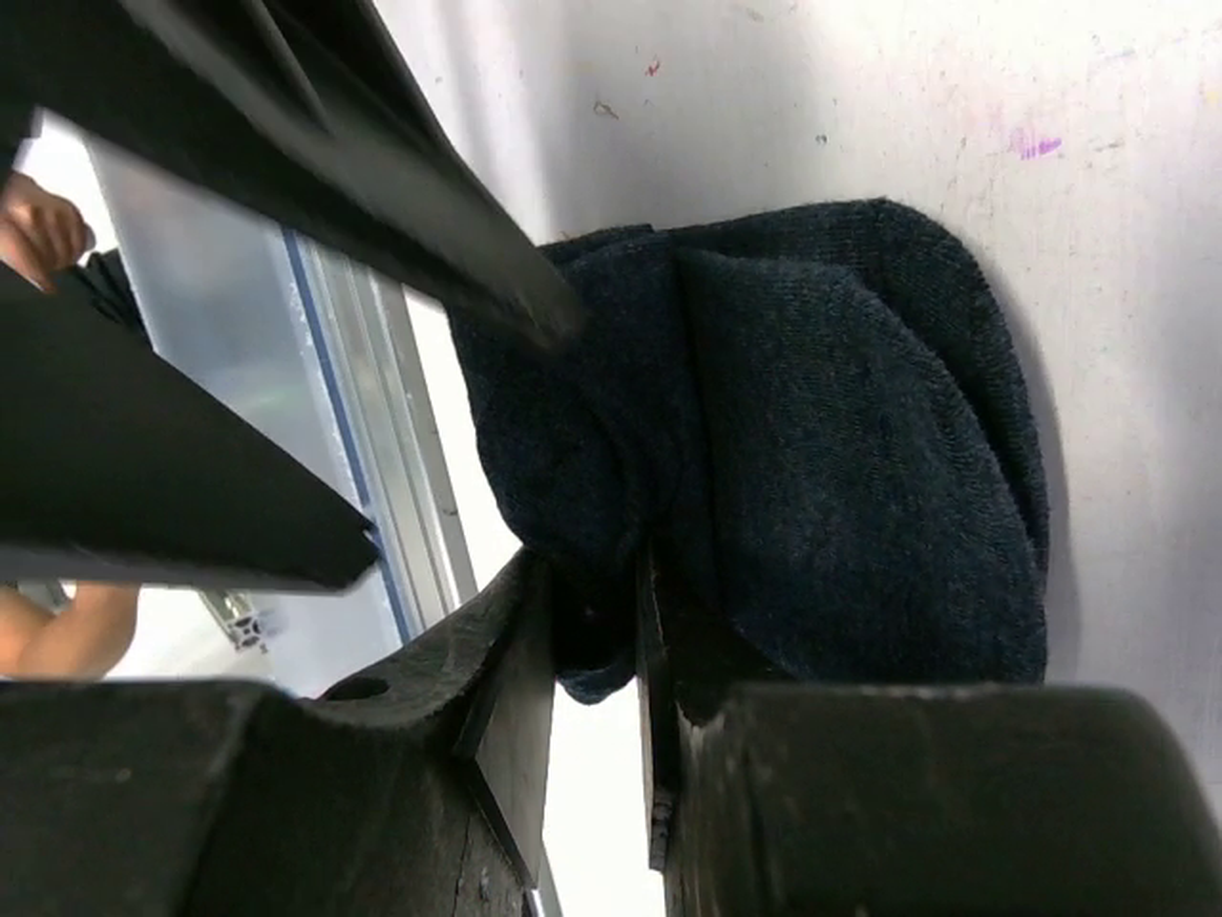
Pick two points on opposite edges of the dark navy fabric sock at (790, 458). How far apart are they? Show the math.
Physical size ≈ 8.1 cm
Edge pixels: (497, 494), (1034, 430)
Apparent size = √((1034 − 497)² + (494 − 430)²) = 541 px
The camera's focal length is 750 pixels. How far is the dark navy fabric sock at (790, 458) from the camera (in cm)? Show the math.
Depth = focal length × physical size ÷ apparent size = 750 × 8.1 ÷ 541 = 11.2 cm
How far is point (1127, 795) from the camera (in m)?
0.03
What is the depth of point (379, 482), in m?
0.30
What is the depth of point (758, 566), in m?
0.13
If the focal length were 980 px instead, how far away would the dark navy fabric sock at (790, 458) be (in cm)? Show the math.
Depth = focal length × physical size ÷ apparent size = 980 × 8.1 ÷ 541 = 14.7 cm
